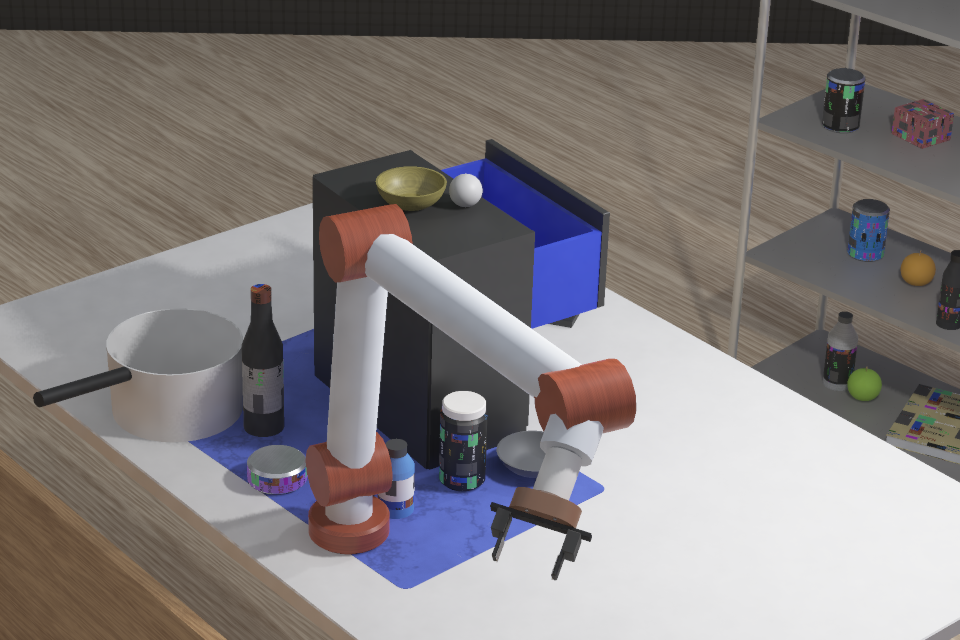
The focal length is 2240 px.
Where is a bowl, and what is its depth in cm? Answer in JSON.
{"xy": [411, 187], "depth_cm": 324.2}
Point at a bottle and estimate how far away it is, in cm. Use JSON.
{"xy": [400, 481], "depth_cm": 308.5}
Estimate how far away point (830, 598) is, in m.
2.979
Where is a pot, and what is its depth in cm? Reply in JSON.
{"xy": [168, 395], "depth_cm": 323.1}
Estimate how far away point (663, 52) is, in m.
6.314
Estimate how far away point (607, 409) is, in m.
2.606
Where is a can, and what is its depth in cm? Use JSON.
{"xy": [276, 469], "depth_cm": 315.2}
